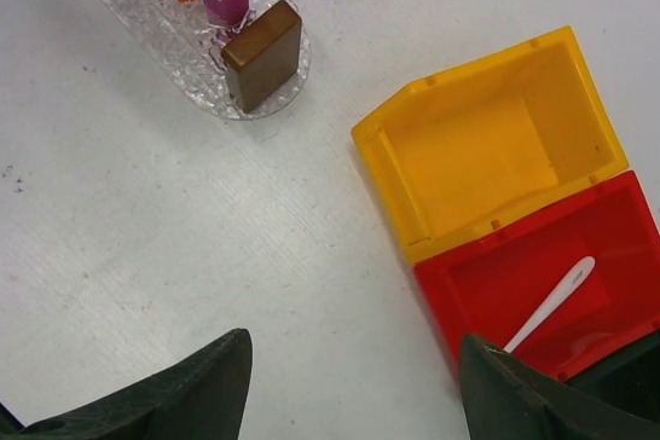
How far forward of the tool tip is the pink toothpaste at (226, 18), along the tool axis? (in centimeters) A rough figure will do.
26 centimeters along the approach axis.

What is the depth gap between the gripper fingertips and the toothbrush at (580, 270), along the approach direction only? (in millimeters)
I'd say 198 millimeters.

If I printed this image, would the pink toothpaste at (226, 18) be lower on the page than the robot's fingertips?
No.

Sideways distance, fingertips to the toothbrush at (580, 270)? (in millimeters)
From here, 196 millimeters right.

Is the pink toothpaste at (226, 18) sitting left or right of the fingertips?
Left, no doubt.

